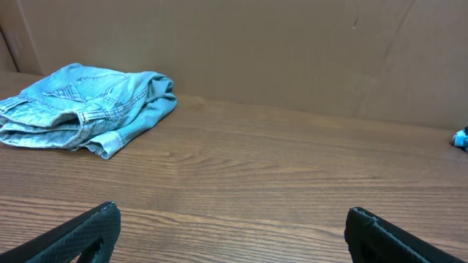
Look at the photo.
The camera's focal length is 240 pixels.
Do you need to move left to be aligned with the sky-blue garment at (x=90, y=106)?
yes
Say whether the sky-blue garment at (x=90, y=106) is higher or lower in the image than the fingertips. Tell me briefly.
In the image, the sky-blue garment at (x=90, y=106) appears higher than the fingertips.
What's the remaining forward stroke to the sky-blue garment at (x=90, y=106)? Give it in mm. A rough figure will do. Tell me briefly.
About 262 mm along the axis.
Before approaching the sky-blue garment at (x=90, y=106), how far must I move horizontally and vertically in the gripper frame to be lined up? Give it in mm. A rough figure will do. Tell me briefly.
Go 216 mm left and 48 mm down.
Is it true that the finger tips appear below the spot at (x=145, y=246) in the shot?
No.
